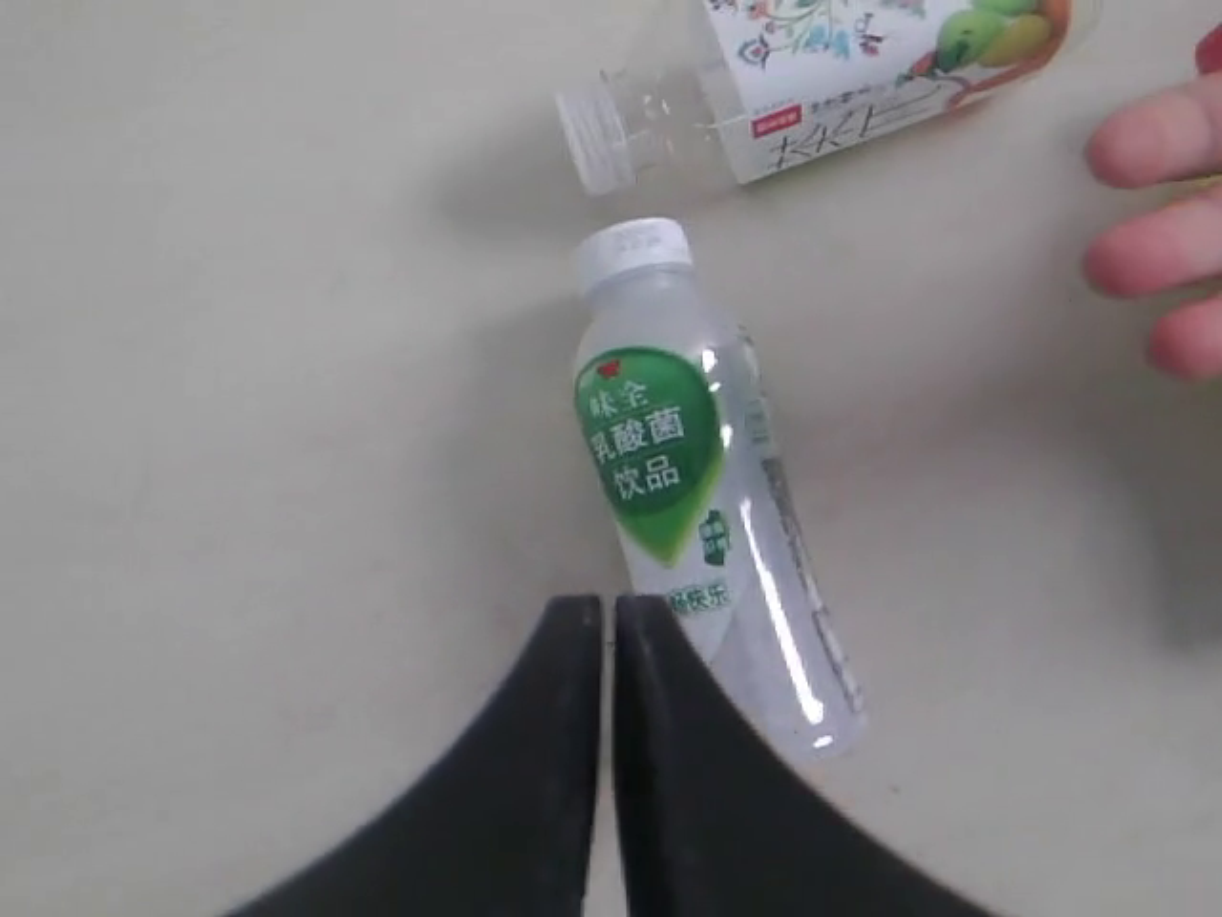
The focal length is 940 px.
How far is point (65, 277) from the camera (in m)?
0.376
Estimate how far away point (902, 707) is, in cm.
32.4
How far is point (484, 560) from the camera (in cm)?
34.4
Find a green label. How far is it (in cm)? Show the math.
Location: (646, 409)
Opposite edges: (624, 350), (692, 533)
Size in the image = √((692 − 624)² + (533 − 350)²) = 195 px
Real size ≈ 5.9 cm
Depth = focal length × real size ÷ size in the image = 940 × 5.9 ÷ 195 = 28.4 cm
